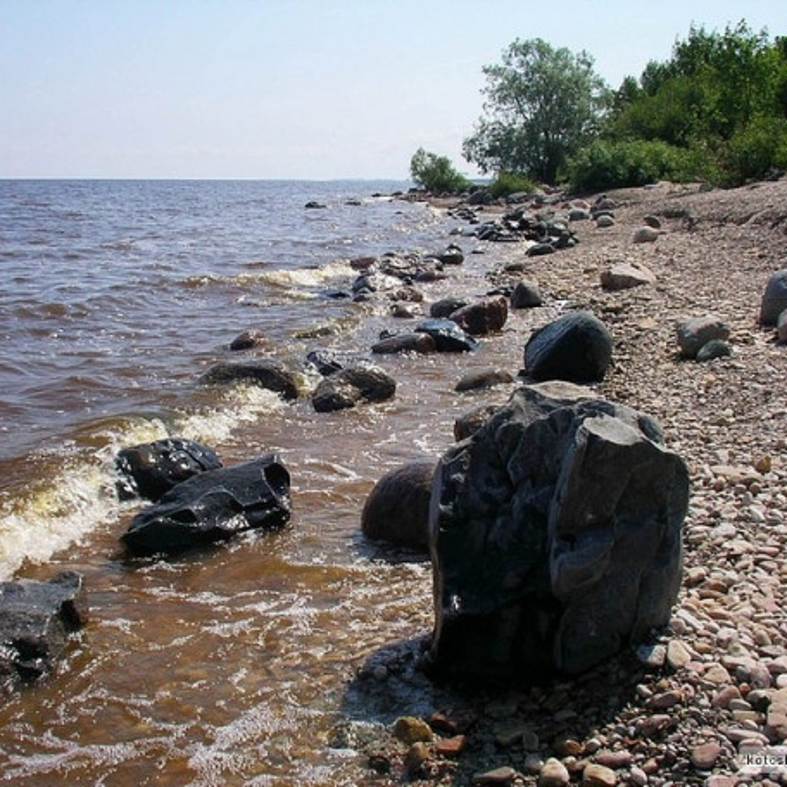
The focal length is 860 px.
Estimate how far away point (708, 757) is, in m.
3.969
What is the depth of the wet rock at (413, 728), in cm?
467.6
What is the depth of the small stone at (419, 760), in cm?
445.7
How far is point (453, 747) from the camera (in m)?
4.531
